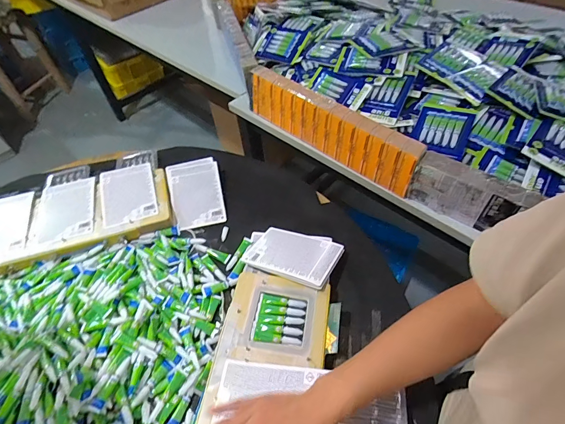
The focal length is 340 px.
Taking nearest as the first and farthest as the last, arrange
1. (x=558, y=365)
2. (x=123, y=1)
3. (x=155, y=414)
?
(x=558, y=365) < (x=155, y=414) < (x=123, y=1)

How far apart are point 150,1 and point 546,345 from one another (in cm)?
188.2

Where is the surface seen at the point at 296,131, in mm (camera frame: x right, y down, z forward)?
(37, -213, 906)

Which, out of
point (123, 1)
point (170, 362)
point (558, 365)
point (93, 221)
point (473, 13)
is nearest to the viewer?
point (558, 365)

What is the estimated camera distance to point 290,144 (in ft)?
3.089

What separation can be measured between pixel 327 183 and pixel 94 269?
109.7 cm

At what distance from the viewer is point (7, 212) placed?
2.504 feet

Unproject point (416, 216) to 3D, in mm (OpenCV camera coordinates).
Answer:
(302, 9, 768)

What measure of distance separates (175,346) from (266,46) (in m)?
0.882

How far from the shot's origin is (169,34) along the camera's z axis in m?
1.401

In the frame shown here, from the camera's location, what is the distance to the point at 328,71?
89.7 centimetres

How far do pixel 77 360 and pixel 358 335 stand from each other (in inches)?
17.87

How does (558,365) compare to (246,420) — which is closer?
(558,365)

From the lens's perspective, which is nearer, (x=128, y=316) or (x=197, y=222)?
(x=128, y=316)

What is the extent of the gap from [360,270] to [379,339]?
0.844ft

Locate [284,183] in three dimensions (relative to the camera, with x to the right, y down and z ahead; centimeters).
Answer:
(0.6, -7.0, 84.6)

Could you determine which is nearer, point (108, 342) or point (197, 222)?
point (108, 342)

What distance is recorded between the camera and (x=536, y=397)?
0.255 metres

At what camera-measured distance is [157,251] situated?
0.701 m

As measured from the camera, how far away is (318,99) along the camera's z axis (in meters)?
0.833

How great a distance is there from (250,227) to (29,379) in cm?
44.1

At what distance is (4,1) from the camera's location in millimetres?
2028

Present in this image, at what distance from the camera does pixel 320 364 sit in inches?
20.65
